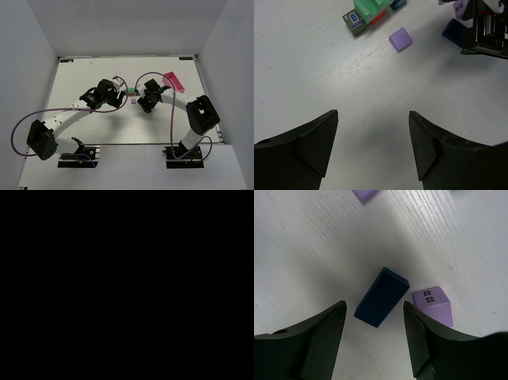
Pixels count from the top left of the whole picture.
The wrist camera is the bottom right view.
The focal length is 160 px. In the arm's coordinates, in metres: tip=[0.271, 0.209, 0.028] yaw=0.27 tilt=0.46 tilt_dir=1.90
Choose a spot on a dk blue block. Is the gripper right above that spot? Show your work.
Dk blue block: at (382, 297)
Going straight down, the gripper lands at: (374, 302)
Gap right in the image ≈ 0.007 m
Gap up in the image ≈ 0.005 m
Image right, in the arm's axes = (cos(yaw), sin(yaw)) = (cos(0.27), sin(0.27)) = (0.964, 0.267)
Image up, in the arm's axes = (-sin(yaw), cos(yaw)) = (-0.267, 0.964)
Move = gap right × image right + gap up × image up = 0.007 × (0.964, 0.267) + 0.005 × (-0.267, 0.964) = (0.005, 0.007) m
Target = tip + move = (0.271, 0.209) + (0.005, 0.007) = (0.276, 0.216) m
Length of the move = √(0.005² + 0.007²) = 0.009 m
Lined up (within 0.02 m)? 0.009 < 0.02, so yes
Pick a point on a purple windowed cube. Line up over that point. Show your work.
Purple windowed cube: at (432, 304)
Going straight down, the gripper lands at: (374, 302)
Gap right in the image ≈ 0.052 m
Gap up in the image ≈ 0.007 m
Image right, in the arm's axes = (cos(yaw), sin(yaw)) = (cos(0.27), sin(0.27)) = (0.964, 0.267)
Image up, in the arm's axes = (-sin(yaw), cos(yaw)) = (-0.267, 0.964)
Move = gap right × image right + gap up × image up = 0.052 × (0.964, 0.267) + 0.007 × (-0.267, 0.964) = (0.048, 0.021) m
Target = tip + move = (0.271, 0.209) + (0.048, 0.021) = (0.319, 0.230) m
Length of the move = √(0.048² + 0.021²) = 0.052 m
Already lined up (within 0.02 m)? 0.052 ≥ 0.02, so no
